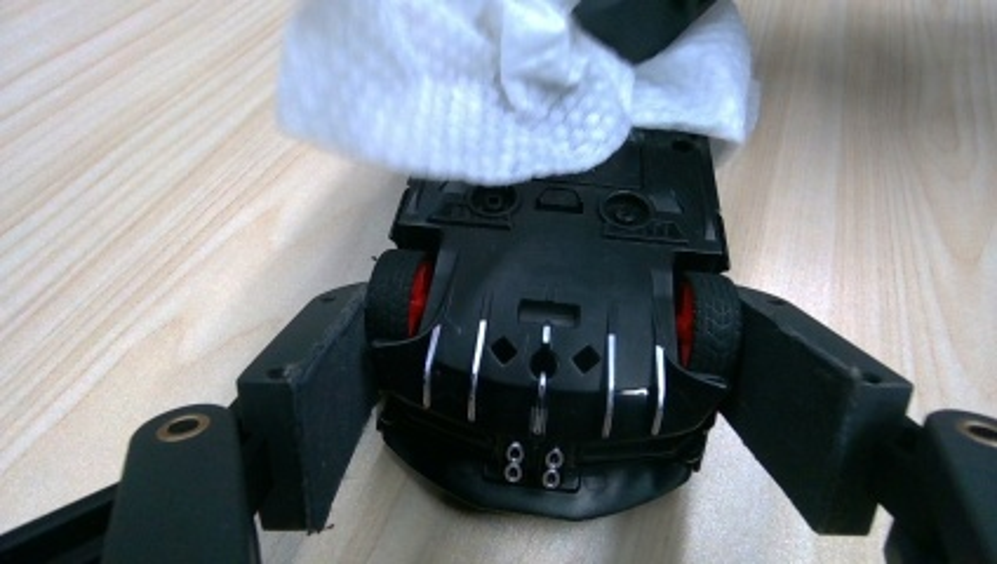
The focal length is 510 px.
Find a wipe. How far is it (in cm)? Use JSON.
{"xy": [469, 90], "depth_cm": 10.2}
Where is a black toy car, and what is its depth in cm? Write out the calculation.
Position in the image: (551, 313)
Edges: (378, 370), (738, 299)
Size in pixels = √((738 - 378)² + (370 - 299)²) = 367 px
Real size ≈ 5.9 cm
Distance = focal length · real size / size in pixels = 510 · 5.9 / 367 = 8.2 cm
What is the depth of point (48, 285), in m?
0.13
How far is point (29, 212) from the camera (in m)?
0.14
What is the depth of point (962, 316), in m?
0.14
